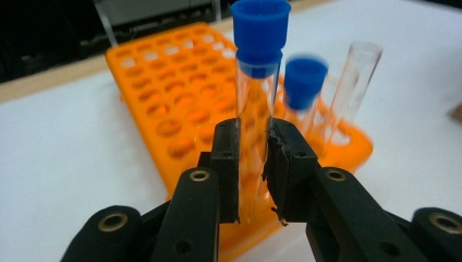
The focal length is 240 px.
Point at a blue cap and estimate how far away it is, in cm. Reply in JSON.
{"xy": [305, 68], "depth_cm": 9.4}
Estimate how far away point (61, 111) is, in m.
0.261
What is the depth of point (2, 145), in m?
0.227
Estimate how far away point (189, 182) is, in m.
0.069
